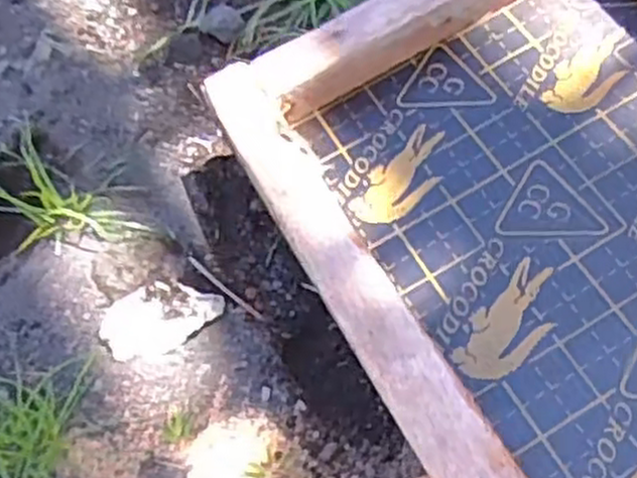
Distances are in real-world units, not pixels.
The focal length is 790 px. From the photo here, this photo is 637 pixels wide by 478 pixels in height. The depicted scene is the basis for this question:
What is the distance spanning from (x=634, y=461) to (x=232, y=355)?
34.8 centimetres

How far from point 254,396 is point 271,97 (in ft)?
0.86

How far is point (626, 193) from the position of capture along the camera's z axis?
0.62 metres

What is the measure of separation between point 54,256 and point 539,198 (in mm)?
424

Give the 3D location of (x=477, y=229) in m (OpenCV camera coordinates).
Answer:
(0.133, -0.008, 0.646)

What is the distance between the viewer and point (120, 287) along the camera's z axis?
739 millimetres

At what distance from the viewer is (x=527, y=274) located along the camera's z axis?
2.009 feet

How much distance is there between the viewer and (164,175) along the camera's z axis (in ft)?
2.68

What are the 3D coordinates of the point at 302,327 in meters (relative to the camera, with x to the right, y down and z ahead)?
(-0.010, 0.079, 0.716)

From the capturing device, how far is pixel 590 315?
57.7 centimetres

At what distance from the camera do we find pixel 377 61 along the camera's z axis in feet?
2.43

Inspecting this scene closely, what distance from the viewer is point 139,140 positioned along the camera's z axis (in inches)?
33.16

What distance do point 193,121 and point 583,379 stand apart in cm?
48.6

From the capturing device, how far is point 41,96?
33.28 inches

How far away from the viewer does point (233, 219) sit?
2.572ft

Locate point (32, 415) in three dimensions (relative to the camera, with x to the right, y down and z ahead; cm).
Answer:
(-21.9, 14.1, 68.2)
